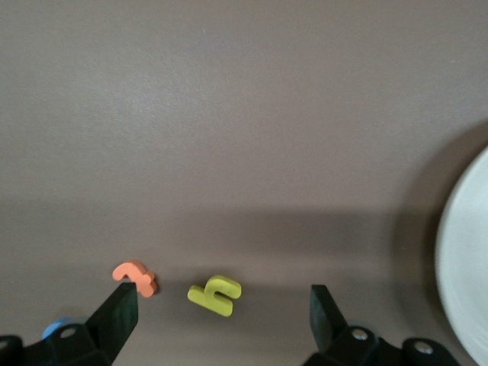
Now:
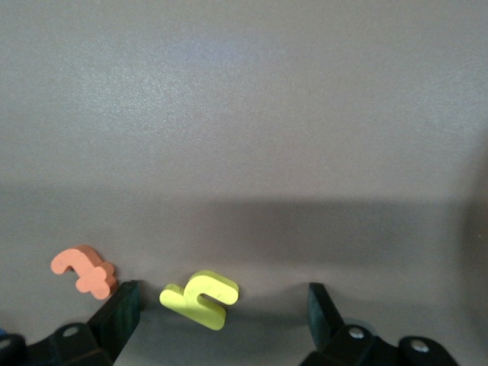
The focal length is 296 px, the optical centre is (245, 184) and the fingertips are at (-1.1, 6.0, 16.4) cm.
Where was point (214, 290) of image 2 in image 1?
[224, 288]
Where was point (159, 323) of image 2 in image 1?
[187, 313]
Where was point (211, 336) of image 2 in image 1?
[224, 320]
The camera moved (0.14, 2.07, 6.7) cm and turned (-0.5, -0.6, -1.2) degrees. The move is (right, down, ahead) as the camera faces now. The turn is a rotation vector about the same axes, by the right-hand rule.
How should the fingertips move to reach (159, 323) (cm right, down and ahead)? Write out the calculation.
In image 1: (187, 313)
Lens distortion: small
With the camera's turn undone = (187, 313) rotated by (0.5, 0.6, 1.2) degrees = (188, 308)
Disparity in x = 188 - 159 = 29 px
Pixels from centre = 188 - 245 = -57 px
Depth = (focal length × move right - pixels from centre × move ahead) / disparity = (296 × 0.14 - (-57) × 6.7) / 29 = (41.44 - (-381.9)) / 29 = 423.34 / 29 = 14.6 cm
Right of the camera = (x - centre x) × depth / focal length = (159 - 245) × 14.6 / 296 = -4.2 cm
Down from the camera = (y - centre y) × depth / focal length = (323 - 184) × 14.6 / 296 = 6.9 cm
Offset = (right, down, depth) - fingertips = (-4.2, 6.9, 14.6) - (-1.1, 6.0, 16.4) = (-3.1, 0.9, -1.8) cm
Would the fingertips close on that exact spot? maybe
